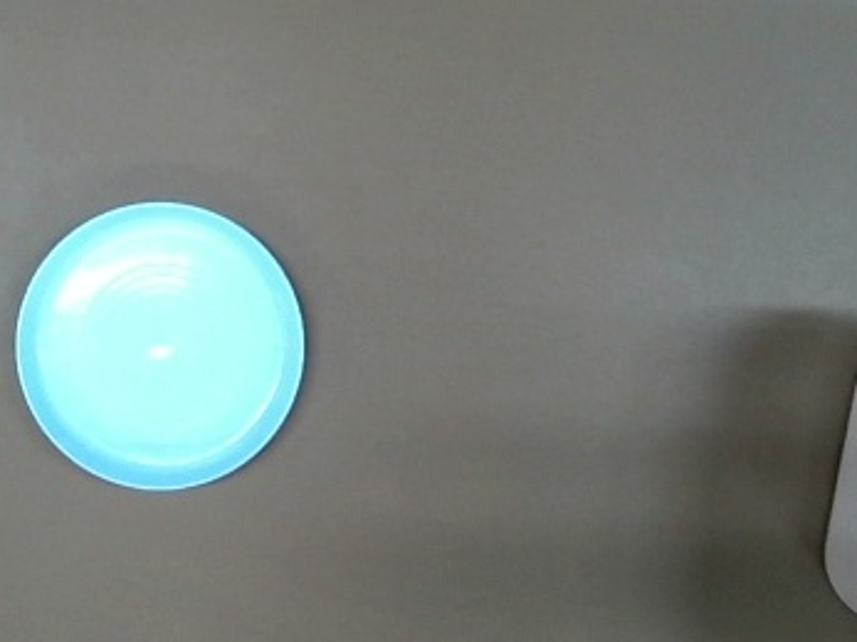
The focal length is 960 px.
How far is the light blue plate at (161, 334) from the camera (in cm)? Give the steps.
Physical span ≈ 18.6 cm
Opposite edges: (160, 203), (160, 490)
Span in the image = 490 − 203 = 287 px
Depth = focal length × physical span ÷ span in the image = 960 × 18.6 ÷ 287 = 62.2 cm
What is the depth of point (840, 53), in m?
0.637
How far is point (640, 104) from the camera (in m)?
0.637
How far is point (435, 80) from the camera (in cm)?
63.4
